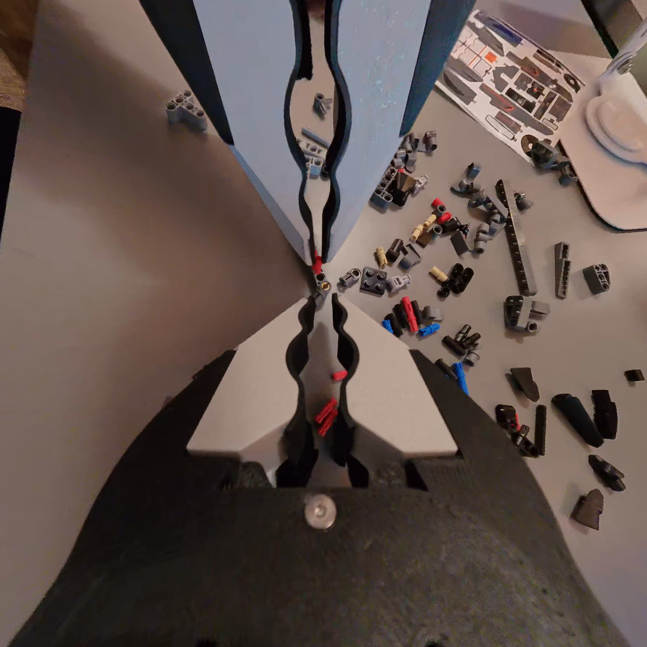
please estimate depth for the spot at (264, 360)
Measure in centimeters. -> 9 centimeters.
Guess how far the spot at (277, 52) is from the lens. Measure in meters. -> 0.08 meters.
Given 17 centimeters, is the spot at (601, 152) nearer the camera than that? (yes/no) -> No.
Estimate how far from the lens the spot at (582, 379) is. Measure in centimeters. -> 20 centimeters.
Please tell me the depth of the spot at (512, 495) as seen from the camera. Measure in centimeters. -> 6 centimeters.
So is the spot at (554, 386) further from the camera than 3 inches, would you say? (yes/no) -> Yes.
